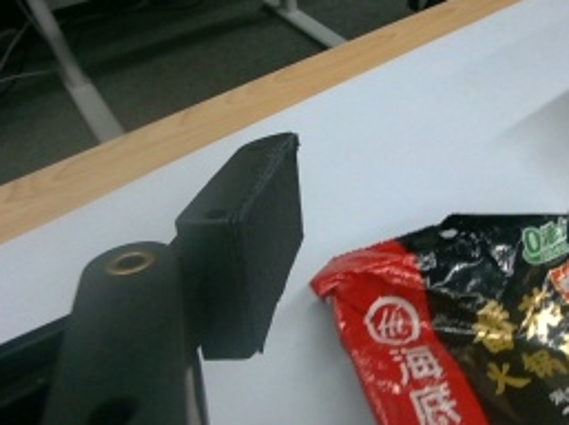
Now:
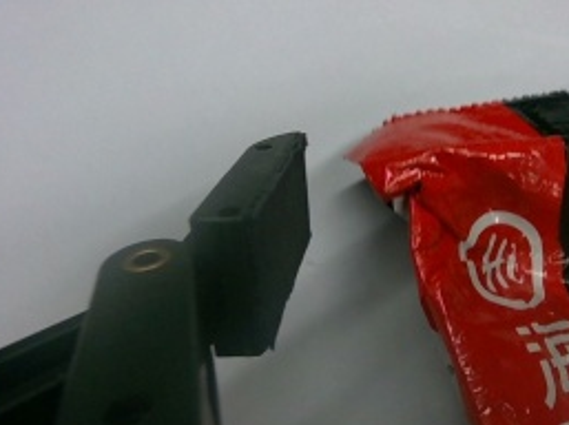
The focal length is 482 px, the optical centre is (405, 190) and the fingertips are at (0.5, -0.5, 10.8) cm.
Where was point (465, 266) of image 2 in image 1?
[367, 326]
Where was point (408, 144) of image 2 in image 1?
[334, 270]
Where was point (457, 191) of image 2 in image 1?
[355, 292]
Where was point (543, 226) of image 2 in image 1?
[410, 301]
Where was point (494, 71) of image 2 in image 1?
[396, 220]
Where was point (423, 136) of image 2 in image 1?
[344, 265]
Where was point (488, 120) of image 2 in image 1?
[383, 250]
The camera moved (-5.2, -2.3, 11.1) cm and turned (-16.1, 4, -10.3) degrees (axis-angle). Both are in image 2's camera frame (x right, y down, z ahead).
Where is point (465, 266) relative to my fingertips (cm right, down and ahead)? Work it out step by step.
In image 1: (367, 326)
Lens distortion: small
Without the rotation = (367, 326) rotated by (16.1, -4, 10.3) degrees = (324, 177)
Disparity in x = 324 - 465 = -141 px
Pixels from centre = 324 - 405 = -81 px
Depth = (focal length * move right - pixels from centre * move ahead) / disparity = (482 * (-5.2) - (-81) * 11.1) / (-141) = (-2506.4 - (-899.1)) / (-141) = -1607.3 / (-141) = 11.4 cm
Right of the camera = (x - centre x) * depth / focal length = (465 - 405) * 11.4 / 482 = 1.4 cm
Down from the camera = (y - centre y) * depth / focal length = (266 - 190) * 11.4 / 482 = 1.8 cm
Offset = (right, down, depth) - fingertips = (1.4, 1.8, 11.4) - (0.5, -0.5, 10.8) = (0.9, 2.3, 0.6) cm
Would the fingertips close on that exact spot? no
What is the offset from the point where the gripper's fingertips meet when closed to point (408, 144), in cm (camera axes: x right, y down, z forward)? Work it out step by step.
In image 1: (334, 270)
Lens distortion: small
Without the rotation = (334, 270) rotated by (16.1, -4, 10.3) degrees = (298, 117)
Disparity in x = 298 - 408 = -110 px
Pixels from centre = 298 - 405 = -107 px
Depth = (focal length * move right - pixels from centre * move ahead) / disparity = (482 * (-5.2) - (-107) * 11.1) / (-110) = (-2506.4 - (-1187.7)) / (-110) = -1318.7 / (-110) = 12.0 cm
Right of the camera = (x - centre x) * depth / focal length = (408 - 405) * 12.0 / 482 = 0.1 cm
Down from the camera = (y - centre y) * depth / focal length = (144 - 190) * 12.0 / 482 = -1.1 cm
Offset = (right, down, depth) - fingertips = (0.1, -1.1, 12.0) - (0.5, -0.5, 10.8) = (-0.4, -0.6, 1.2) cm
Would the fingertips close on that exact spot? maybe
